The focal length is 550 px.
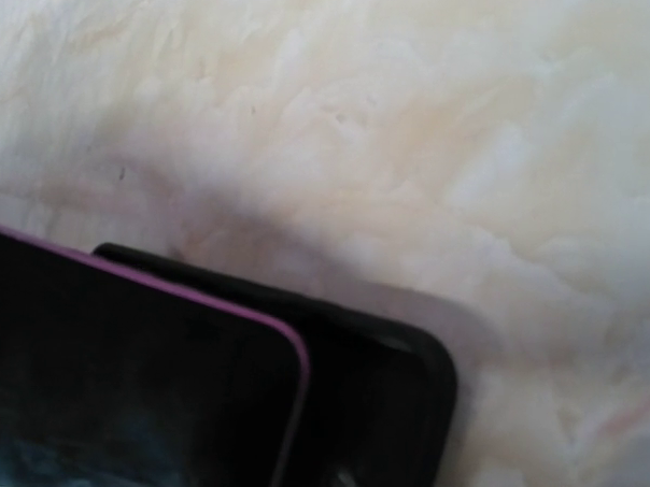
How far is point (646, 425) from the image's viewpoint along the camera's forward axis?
0.096 metres

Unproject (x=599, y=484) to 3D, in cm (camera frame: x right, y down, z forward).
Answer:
(5.6, 4.9, 9.9)

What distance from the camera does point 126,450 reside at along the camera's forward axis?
12.2 cm

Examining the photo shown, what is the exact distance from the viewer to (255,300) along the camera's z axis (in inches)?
5.88

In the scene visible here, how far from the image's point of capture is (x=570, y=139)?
0.116 metres

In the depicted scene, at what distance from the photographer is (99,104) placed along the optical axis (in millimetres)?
242

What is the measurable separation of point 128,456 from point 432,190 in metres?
0.098

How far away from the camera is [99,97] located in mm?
243

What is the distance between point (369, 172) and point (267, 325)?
5.1cm

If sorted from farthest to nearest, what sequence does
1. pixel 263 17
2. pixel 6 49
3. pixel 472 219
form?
pixel 6 49 > pixel 263 17 > pixel 472 219

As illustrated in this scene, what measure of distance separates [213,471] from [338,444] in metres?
0.032

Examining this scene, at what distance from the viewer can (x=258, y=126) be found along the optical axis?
0.572 ft

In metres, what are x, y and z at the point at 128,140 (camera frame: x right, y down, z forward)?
(-0.082, -0.043, 0.219)

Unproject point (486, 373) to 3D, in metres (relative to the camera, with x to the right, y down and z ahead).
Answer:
(0.036, 0.029, 0.118)

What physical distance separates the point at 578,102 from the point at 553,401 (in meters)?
0.066

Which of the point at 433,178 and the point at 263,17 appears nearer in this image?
the point at 433,178

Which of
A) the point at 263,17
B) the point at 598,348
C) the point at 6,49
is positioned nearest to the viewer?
the point at 598,348

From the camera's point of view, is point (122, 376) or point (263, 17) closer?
point (122, 376)

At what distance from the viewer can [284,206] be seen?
0.529 feet

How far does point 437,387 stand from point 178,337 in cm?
5.9

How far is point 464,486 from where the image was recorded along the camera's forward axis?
0.115m

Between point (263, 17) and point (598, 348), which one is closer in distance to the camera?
point (598, 348)

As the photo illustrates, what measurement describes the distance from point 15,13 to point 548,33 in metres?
0.383
